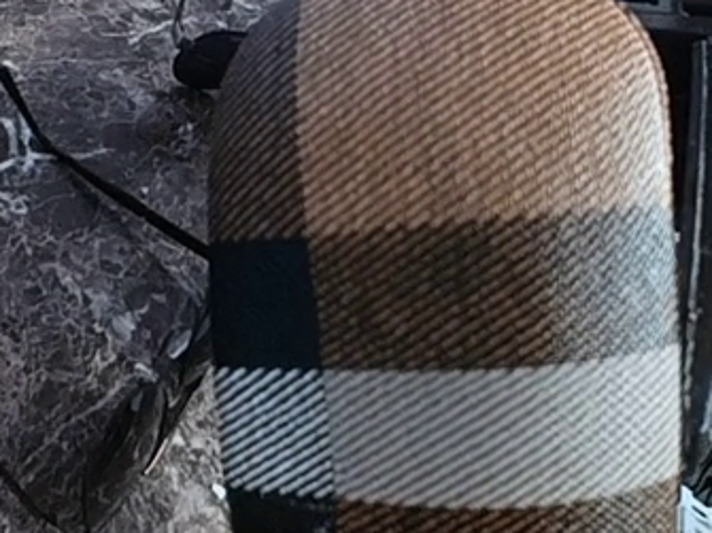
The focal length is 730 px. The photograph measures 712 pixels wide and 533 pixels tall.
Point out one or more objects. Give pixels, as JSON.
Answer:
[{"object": "dark blob", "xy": [207, 64]}]

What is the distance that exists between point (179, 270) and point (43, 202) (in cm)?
6.8

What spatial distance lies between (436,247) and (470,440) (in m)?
0.02

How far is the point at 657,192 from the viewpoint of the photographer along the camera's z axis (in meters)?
0.08

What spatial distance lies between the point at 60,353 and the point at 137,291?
0.05 m

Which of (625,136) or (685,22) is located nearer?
(625,136)

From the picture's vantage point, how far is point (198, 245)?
1.088 feet

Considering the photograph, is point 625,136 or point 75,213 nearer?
point 625,136

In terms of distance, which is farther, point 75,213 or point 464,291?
point 75,213

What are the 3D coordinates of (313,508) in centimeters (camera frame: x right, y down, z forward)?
(-0.5, 2.8, 8.1)

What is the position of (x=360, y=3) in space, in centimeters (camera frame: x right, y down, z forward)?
(0.0, -3.1, 8.3)

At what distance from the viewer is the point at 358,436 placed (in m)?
0.08

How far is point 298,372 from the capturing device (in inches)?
3.24

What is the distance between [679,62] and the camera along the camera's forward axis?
0.409 ft

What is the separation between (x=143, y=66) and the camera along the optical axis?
389mm

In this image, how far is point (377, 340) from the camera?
79 mm

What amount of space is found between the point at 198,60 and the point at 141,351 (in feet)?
0.56

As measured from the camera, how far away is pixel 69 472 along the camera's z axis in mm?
239
